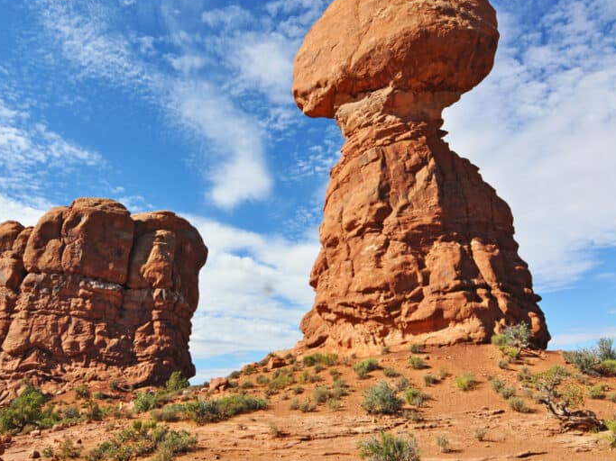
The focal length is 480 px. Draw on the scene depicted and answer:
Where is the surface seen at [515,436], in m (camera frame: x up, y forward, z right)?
(-5.47, 13.40, 5.48)

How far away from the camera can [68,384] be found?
29352mm

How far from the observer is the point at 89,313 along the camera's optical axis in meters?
32.0

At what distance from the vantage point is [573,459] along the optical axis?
11093 millimetres

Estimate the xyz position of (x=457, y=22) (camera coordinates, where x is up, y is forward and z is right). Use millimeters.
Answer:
(10010, 23384, 7107)

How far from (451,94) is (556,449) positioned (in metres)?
17.4

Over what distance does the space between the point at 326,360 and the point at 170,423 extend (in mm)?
7605

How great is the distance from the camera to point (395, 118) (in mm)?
24094

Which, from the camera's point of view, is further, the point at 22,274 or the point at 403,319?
the point at 22,274

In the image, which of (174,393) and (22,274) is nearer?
(174,393)

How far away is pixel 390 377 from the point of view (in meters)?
18.1

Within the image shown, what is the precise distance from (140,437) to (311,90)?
1974 cm

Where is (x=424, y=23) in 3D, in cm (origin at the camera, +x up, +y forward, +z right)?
(985, 2308, 548)

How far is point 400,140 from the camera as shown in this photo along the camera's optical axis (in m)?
23.8

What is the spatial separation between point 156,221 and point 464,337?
2523 centimetres

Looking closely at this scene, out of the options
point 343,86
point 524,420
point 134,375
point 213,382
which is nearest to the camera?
point 524,420

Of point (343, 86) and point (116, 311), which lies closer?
point (343, 86)

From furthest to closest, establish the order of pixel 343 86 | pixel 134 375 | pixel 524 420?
pixel 134 375 > pixel 343 86 > pixel 524 420

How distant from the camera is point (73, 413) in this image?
74.5 ft

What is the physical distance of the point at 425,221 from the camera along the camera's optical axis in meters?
22.2

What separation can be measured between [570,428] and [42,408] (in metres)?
25.6

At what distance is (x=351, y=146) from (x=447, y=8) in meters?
8.00

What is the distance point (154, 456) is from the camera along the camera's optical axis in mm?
12298
